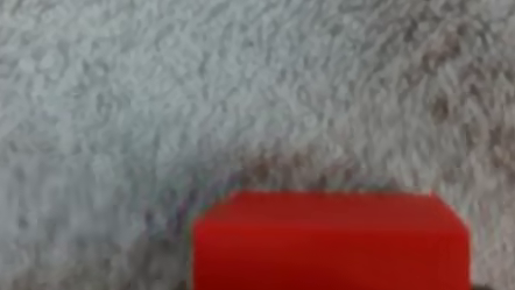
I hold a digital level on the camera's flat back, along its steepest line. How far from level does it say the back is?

5°.

